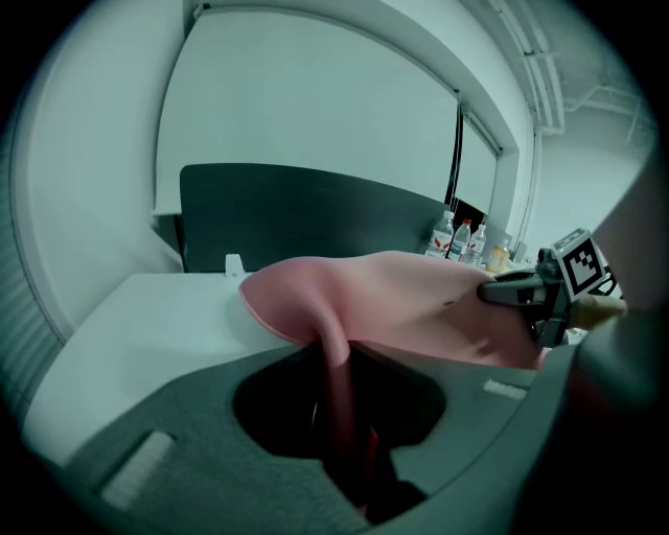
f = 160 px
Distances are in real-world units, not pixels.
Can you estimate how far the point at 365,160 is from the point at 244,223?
approximately 46.6 cm

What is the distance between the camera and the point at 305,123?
approximately 38.9 cm

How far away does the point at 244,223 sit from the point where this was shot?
approximately 30.2 cm

